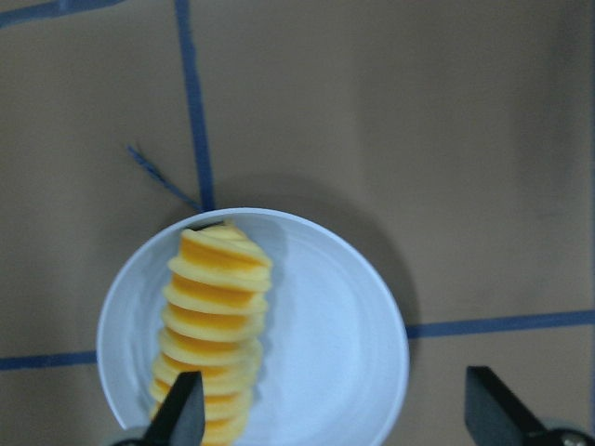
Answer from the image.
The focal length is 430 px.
Question: Give the depth of pixel (125, 48) relative to the camera.
[A] 44.6 centimetres [B] 27.3 centimetres
Answer: B

Question: Tell me the distance between pixel (165, 369) and pixel (193, 186).
[A] 11.6 centimetres [B] 17.9 centimetres
Answer: A

Question: How far away does pixel (553, 216) sit from the point where this was shot?
[A] 26.4 centimetres [B] 14.9 centimetres
Answer: A

Question: How far from pixel (553, 216) is pixel (125, 48)?
[A] 14.5 centimetres [B] 56.5 centimetres [C] 7.4 centimetres [D] 28.6 centimetres
Answer: D

Question: What is the depth value of pixel (221, 162)?
[A] 14.6 centimetres [B] 27.9 centimetres
Answer: B

Question: Distance of pixel (165, 369) from the lens?
[A] 15.7 centimetres [B] 26.2 centimetres [C] 43.6 centimetres [D] 9.4 centimetres
Answer: B

Question: Can you tell how far pixel (193, 186) is from the camera?
[A] 28.4 centimetres [B] 13.2 centimetres [C] 6.1 centimetres
Answer: A

Question: Along the viewing direction, how far away is pixel (386, 357)?
[A] 2.9 centimetres [B] 27.3 centimetres [C] 13.0 centimetres [D] 6.2 centimetres
Answer: B

